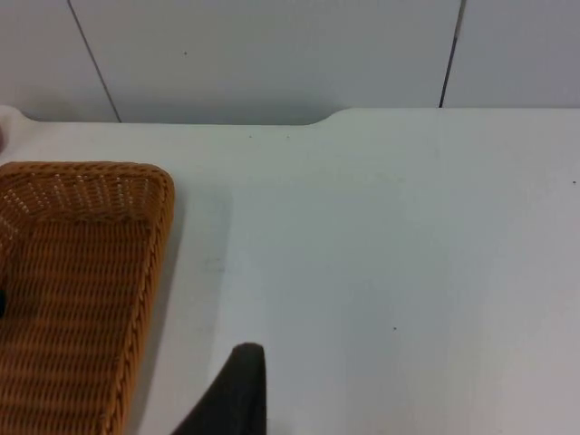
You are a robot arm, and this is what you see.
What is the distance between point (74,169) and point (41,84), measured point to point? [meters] 0.199 meters
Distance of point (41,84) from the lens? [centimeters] 68.0 centimeters
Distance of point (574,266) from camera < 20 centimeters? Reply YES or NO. NO
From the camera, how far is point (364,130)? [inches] 25.7 inches
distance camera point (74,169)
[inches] 21.6 inches
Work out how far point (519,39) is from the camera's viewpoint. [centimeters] 57.6 centimeters
